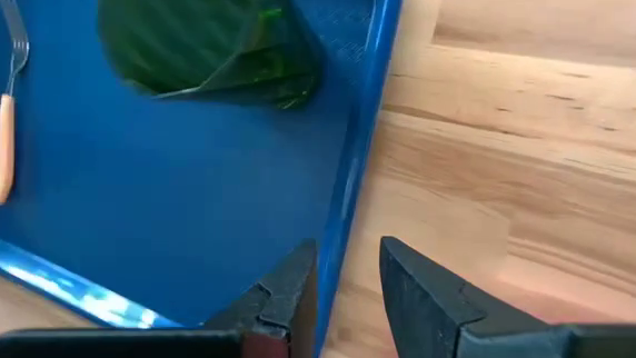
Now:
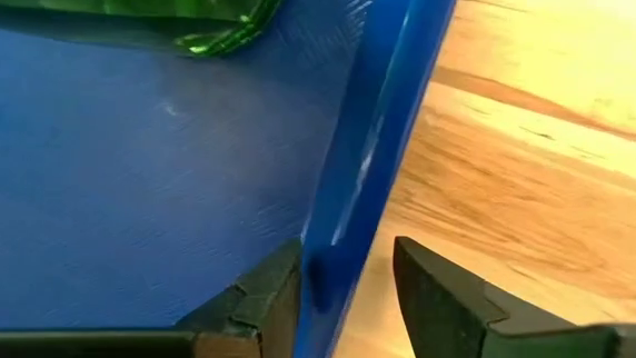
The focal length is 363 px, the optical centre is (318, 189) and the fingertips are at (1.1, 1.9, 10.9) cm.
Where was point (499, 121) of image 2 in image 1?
[417, 125]
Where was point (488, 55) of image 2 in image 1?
[406, 97]
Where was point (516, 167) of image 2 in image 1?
[428, 145]
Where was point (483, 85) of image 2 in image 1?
[406, 110]
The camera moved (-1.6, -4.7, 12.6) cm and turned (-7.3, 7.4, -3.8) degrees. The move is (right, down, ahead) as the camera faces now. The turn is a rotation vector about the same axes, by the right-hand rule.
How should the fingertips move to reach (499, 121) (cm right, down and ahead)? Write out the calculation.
In image 1: (417, 125)
Lens distortion: small
Corrected for the turn = (417, 125) rotated by (7.3, -7.4, 3.8) degrees = (376, 84)
Shift in x = 376 − 499 = -123 px
Pixels from centre = 376 − 318 = 58 px
Depth = (focal length × move right − pixels from centre × move ahead) ÷ shift = (363 × (-1.6) − 58 × 12.6) ÷ (-123) = (-580.8 − 730.8) ÷ (-123) = -1311.6 ÷ (-123) = 10.7 cm
Right of the camera = (x − centre x) × depth ÷ focal length = (499 − 318) × 10.7 ÷ 363 = 5.3 cm
Down from the camera = (y − centre y) × depth ÷ focal length = (121 − 189) × 10.7 ÷ 363 = -2.0 cm
From the fingertips = (right, down, depth) − fingertips = (5.3, -2.0, 10.7) − (1.1, 1.9, 10.9) = (4.2, -3.9, -0.2) cm
If I closed now, would that point be between the fingertips? no
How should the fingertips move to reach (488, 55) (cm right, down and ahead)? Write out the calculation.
In image 1: (406, 97)
Lens distortion: small
Corrected for the turn = (406, 97) rotated by (7.3, -7.4, 3.8) degrees = (368, 53)
Shift in x = 368 − 488 = -120 px
Pixels from centre = 368 − 318 = 50 px
Depth = (focal length × move right − pixels from centre × move ahead) ÷ shift = (363 × (-1.6) − 50 × 12.6) ÷ (-120) = (-580.8 − 630) ÷ (-120) = -1210.8 ÷ (-120) = 10.1 cm
Right of the camera = (x − centre x) × depth ÷ focal length = (488 − 318) × 10.1 ÷ 363 = 4.7 cm
Down from the camera = (y − centre y) × depth ÷ focal length = (55 − 189) × 10.1 ÷ 363 = -3.7 cm
From the fingertips = (right, down, depth) − fingertips = (4.7, -3.7, 10.1) − (1.1, 1.9, 10.9) = (3.6, -5.6, -0.8) cm
If I closed now, would that point be between the fingertips? no
